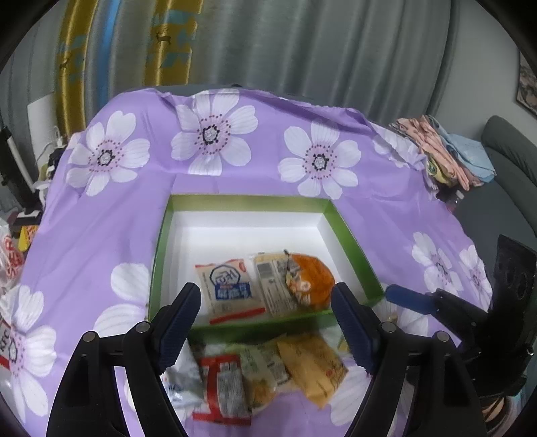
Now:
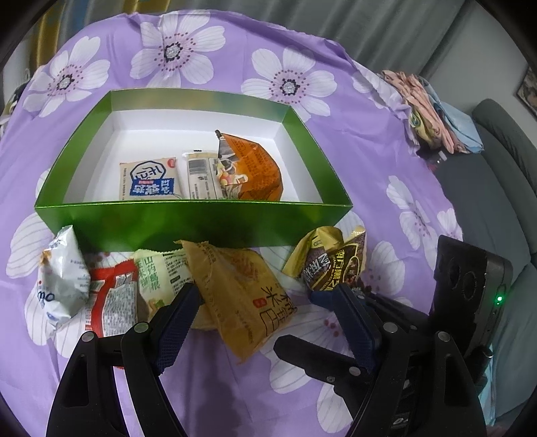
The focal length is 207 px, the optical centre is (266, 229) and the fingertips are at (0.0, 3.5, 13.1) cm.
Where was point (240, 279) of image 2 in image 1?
[316, 361]
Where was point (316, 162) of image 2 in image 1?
[355, 255]
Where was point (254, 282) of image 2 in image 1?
[324, 361]
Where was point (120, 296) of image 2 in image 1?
[229, 379]
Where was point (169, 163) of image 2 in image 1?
[241, 267]
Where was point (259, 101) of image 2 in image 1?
[302, 198]
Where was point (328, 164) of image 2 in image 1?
[365, 258]
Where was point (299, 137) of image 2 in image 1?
[338, 227]
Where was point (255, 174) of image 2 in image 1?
[317, 282]
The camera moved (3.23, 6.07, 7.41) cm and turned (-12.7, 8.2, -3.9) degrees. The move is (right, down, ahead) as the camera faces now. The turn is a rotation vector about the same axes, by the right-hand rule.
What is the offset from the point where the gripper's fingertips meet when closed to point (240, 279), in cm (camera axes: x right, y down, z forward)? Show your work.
Same point in image 1: (316, 361)
Lens distortion: too large to triangulate
Depth by eye ~ 12.8 cm
Right of the camera = (x - centre x) * depth / focal length = (240 - 266) * 12.8 / 207 = -1.6 cm
Down from the camera = (y - centre y) * depth / focal length = (279 - 229) * 12.8 / 207 = 3.1 cm
Offset = (right, down, depth) - fingertips = (-1.6, 3.1, 12.8) - (0.0, 3.5, 13.1) = (-1.6, -0.4, -0.3) cm
Would closing now pinch that exact spot? yes
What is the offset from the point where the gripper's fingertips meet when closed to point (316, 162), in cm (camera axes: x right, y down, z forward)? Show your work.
Same point in image 1: (355, 255)
Lens distortion: too large to triangulate
Depth by eye ~ 22.5 cm
Right of the camera ~ 5.8 cm
Down from the camera ~ -7.7 cm
Offset = (right, down, depth) - fingertips = (5.8, -7.7, 22.5) - (0.0, 3.5, 13.1) = (5.8, -11.2, 9.4) cm
Would closing now pinch that exact spot? no
